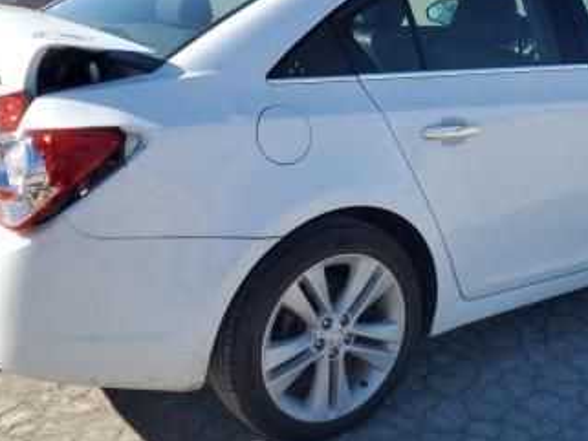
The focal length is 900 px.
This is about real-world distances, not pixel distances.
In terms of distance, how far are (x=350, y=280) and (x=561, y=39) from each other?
4.30 feet

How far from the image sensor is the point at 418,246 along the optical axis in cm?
305

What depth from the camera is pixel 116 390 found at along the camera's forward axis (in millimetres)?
3392

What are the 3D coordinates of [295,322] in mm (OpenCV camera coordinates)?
(8, 328, 2904)

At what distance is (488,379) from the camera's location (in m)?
3.39

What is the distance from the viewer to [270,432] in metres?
2.90

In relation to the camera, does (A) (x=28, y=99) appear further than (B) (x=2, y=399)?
No

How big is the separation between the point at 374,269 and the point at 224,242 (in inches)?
22.9

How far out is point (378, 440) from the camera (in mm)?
3026

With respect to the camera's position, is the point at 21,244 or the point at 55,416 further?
the point at 55,416

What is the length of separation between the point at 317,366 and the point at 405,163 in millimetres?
723

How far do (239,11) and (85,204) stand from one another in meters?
0.83

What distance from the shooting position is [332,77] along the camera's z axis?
283cm

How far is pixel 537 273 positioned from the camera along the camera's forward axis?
3.37 meters

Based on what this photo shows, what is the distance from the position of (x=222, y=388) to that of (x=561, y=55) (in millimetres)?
1772

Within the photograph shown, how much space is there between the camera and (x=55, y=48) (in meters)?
2.52

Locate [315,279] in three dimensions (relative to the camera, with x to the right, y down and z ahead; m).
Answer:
(0.07, 0.18, 2.82)

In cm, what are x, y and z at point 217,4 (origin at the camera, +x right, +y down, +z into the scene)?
(-25, -71, 297)

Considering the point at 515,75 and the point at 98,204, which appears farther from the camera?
the point at 515,75

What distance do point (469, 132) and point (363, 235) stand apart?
21.1 inches

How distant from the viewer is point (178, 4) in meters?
3.11
